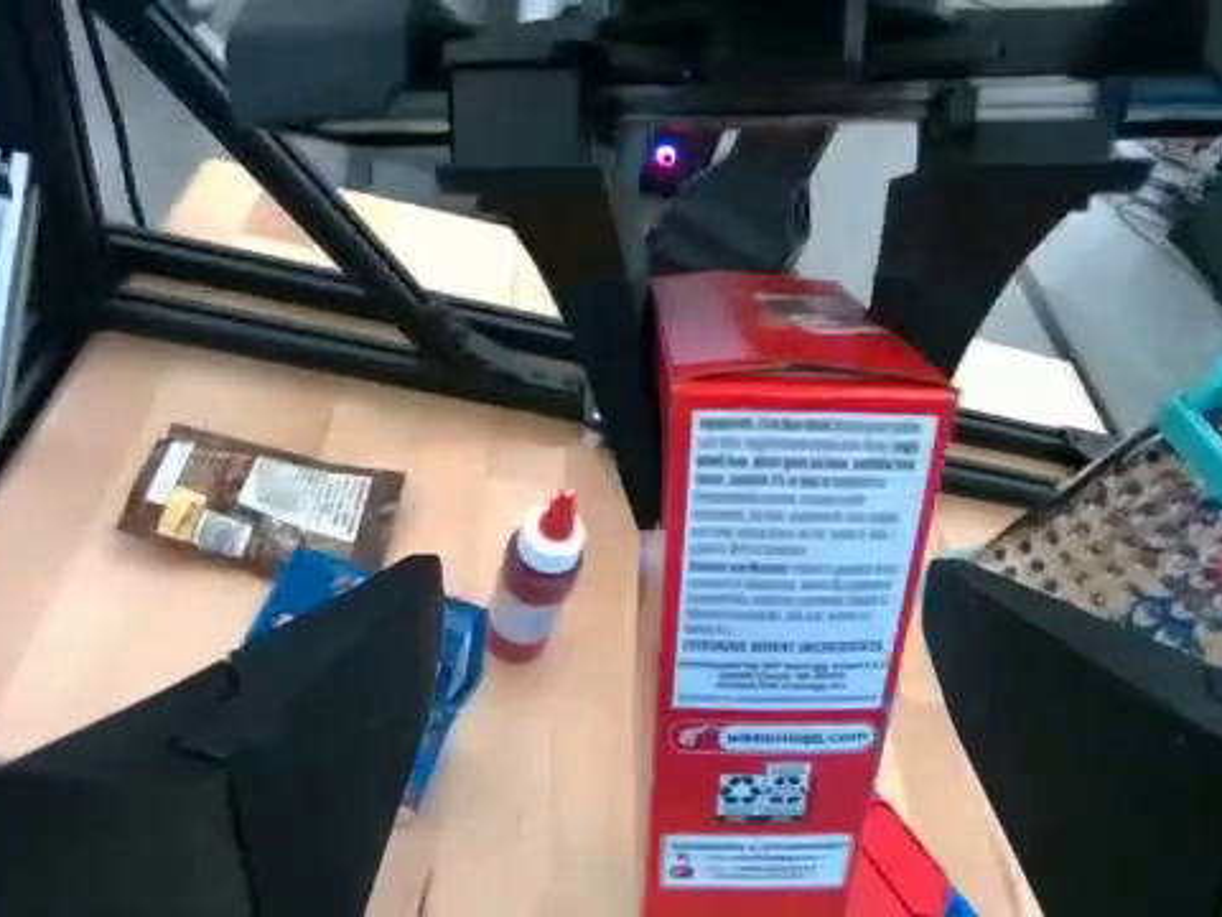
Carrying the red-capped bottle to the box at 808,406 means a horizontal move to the right in the frame.
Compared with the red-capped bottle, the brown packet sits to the left in the photo.
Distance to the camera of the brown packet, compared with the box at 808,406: farther.
